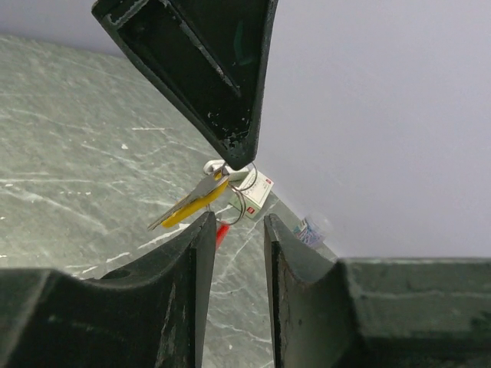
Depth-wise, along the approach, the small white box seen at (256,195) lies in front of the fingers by 26 cm.
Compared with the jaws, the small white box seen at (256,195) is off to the right.
